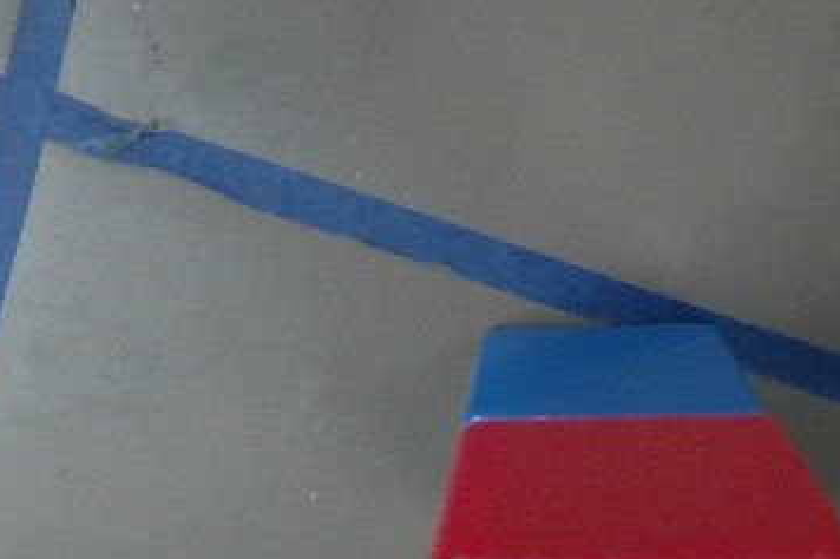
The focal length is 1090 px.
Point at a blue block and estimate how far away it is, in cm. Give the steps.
Pixel: (635, 369)
Edge pixels: (474, 375), (740, 368)
Apparent size = sqrt((740 - 474)^2 + (375 - 368)^2) = 266 px
Physical size: about 4.7 cm
Distance = focal length * physical size / apparent size = 1090 * 4.7 / 266 = 19.3 cm
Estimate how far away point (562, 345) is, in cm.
20.7
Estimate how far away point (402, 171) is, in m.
0.216
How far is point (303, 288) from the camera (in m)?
0.221
